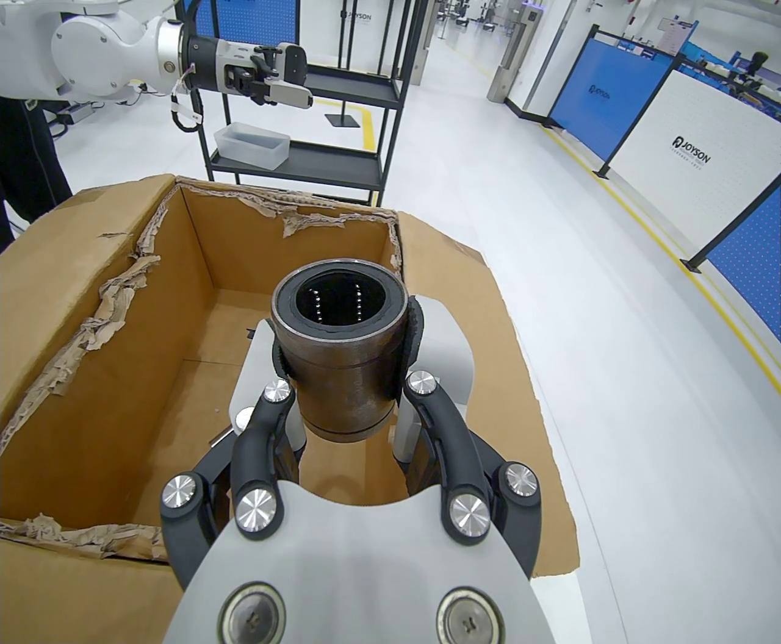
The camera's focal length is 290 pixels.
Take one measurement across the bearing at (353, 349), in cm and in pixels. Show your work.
True size ≈ 7.4 cm
Edges: (327, 259), (377, 430)
Size in the image = √((377 - 327)² + (430 - 259)²) = 178 px
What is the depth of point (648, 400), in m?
1.251
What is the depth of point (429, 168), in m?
2.311
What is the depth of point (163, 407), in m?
0.298
